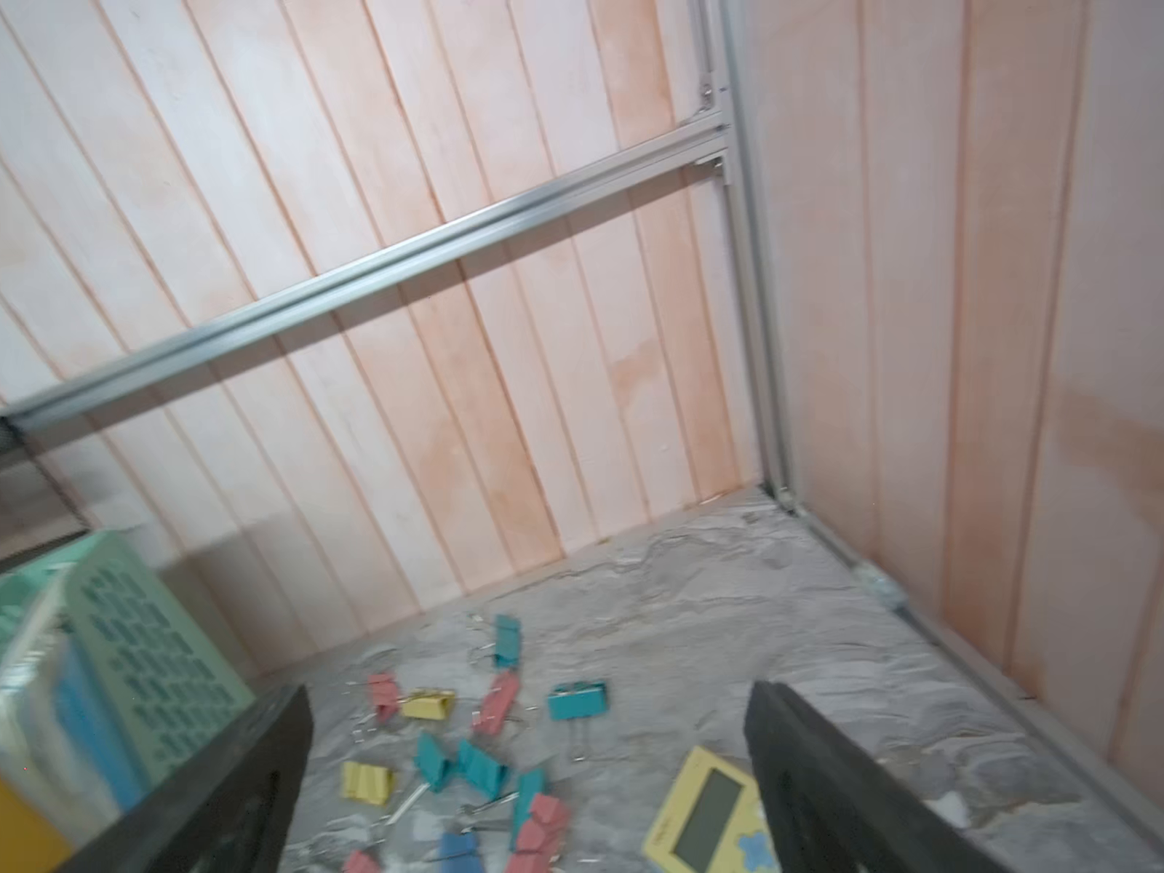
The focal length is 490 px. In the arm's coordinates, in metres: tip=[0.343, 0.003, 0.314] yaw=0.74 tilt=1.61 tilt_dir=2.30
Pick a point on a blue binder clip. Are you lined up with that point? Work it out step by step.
Blue binder clip: pixel (484, 774)
Going straight down, the gripper lands: below the picture
Error right in the picture ~ -0.155 m
Error up in the picture ~ 0.196 m
Picture right, in the arm's axes = (cos(yaw), sin(yaw)) = (cos(0.74), sin(0.74)) = (0.738, 0.674)
Picture up, in the arm's axes = (-sin(yaw), cos(yaw)) = (-0.674, 0.738)
Move = error right * picture right + error up * picture up = -0.155 * (0.738, 0.674) + 0.196 * (-0.674, 0.738) = (-0.246, 0.040) m
Target = tip + move = (0.343, 0.003) + (-0.246, 0.040) = (0.097, 0.043) m
Length of the move = sqrt((-0.246)**2 + 0.040**2) = 0.249 m
Lined up (within 0.02 m)? 0.249 >= 0.02, so no
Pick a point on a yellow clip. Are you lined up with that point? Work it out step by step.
Yellow clip: pixel (367, 783)
Going straight down, the gripper lands: below the picture
Error right in the picture ~ -0.265 m
Error up in the picture ~ 0.208 m
Picture right, in the arm's axes = (cos(yaw), sin(yaw)) = (cos(0.74), sin(0.74)) = (0.738, 0.674)
Picture up, in the arm's axes = (-sin(yaw), cos(yaw)) = (-0.674, 0.738)
Move = error right * picture right + error up * picture up = -0.265 * (0.738, 0.674) + 0.208 * (-0.674, 0.738) = (-0.336, -0.025) m
Target = tip + move = (0.343, 0.003) + (-0.336, -0.025) = (0.007, -0.022) m
Length of the move = sqrt((-0.336)**2 + (-0.025)**2) = 0.337 m
Lined up (within 0.02 m)? 0.337 >= 0.02, so no
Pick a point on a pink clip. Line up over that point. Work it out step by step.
Pink clip: pixel (498, 698)
Going straight down, the gripper lands: below the picture
Error right in the picture ~ -0.145 m
Error up in the picture ~ 0.257 m
Picture right, in the arm's axes = (cos(yaw), sin(yaw)) = (cos(0.74), sin(0.74)) = (0.738, 0.674)
Picture up, in the arm's axes = (-sin(yaw), cos(yaw)) = (-0.674, 0.738)
Move = error right * picture right + error up * picture up = -0.145 * (0.738, 0.674) + 0.257 * (-0.674, 0.738) = (-0.280, 0.092) m
Target = tip + move = (0.343, 0.003) + (-0.280, 0.092) = (0.063, 0.095) m
Length of the move = sqrt((-0.280)**2 + 0.092**2) = 0.295 m
Lined up already (within 0.02 m)? 0.295 >= 0.02, so no
